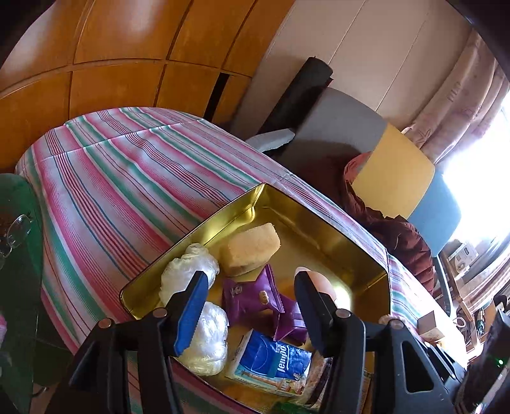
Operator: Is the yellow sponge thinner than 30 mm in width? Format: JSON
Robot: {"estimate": false}
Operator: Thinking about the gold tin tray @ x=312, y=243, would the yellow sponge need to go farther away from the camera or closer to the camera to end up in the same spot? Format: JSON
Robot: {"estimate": "farther"}
